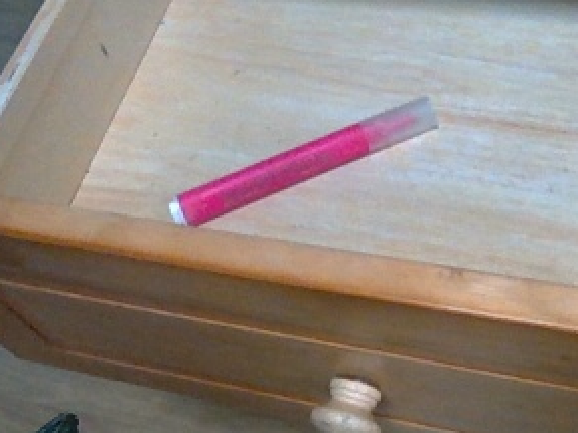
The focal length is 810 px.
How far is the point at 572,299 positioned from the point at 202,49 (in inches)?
10.45

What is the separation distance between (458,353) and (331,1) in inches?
9.57

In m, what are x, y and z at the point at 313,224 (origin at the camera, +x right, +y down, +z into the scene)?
(0.011, 0.004, 0.347)

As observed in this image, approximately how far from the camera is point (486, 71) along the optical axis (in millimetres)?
378

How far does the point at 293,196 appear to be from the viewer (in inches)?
14.14

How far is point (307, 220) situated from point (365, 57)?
0.317 feet

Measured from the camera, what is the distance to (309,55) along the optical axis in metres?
0.402

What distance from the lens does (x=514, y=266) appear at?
319 mm

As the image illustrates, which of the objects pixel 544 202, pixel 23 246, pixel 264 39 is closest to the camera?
pixel 23 246

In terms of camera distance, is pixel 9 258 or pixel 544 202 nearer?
pixel 9 258

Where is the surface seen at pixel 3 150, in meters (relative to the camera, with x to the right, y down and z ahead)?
(-0.111, -0.026, 0.320)

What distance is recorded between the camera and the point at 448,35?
1.288ft

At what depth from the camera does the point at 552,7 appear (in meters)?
0.390

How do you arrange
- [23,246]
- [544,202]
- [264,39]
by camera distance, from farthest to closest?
[264,39], [544,202], [23,246]

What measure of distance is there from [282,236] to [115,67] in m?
0.126

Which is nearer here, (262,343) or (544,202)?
(262,343)

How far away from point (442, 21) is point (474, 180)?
0.095m

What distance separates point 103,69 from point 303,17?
0.104 meters

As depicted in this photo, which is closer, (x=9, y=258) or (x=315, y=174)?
(x=9, y=258)

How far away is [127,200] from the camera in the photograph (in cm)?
37.2

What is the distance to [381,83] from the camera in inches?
15.18

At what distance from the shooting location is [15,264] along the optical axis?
0.873 feet

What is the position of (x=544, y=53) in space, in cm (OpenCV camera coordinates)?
(12.1, -7.7, 37.7)
